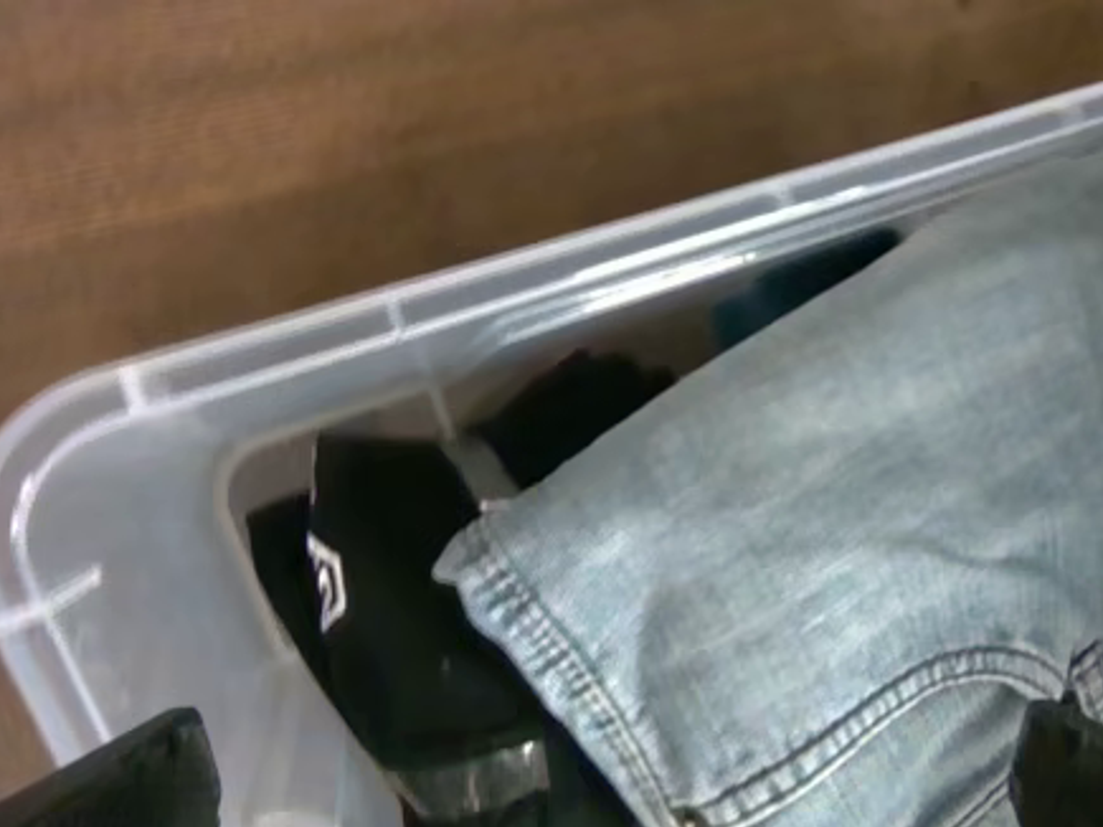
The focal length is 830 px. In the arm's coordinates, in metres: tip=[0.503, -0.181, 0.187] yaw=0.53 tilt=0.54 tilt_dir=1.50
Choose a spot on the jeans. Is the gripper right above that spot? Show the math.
Jeans: pixel (949, 516)
Spot straight below the gripper: (480, 599)
Offset right in the image ≈ 0.118 m
Offset up in the image ≈ 0.018 m
Image right, in the arm's axes = (cos(yaw), sin(yaw)) = (cos(0.53), sin(0.53)) = (0.863, 0.506)
Image up, in the arm's axes = (-sin(yaw), cos(yaw)) = (-0.506, 0.863)
Move = offset right × image right + offset up × image up = 0.118 × (0.863, 0.506) + 0.018 × (-0.506, 0.863) = (0.093, 0.075) m
New position = tip + move = (0.503, -0.181) + (0.093, 0.075) = (0.596, -0.106) m
Length of the move = √(0.093² + 0.075²) = 0.119 m
Lined up (within 0.02 m)? 0.119 ≥ 0.02, so no
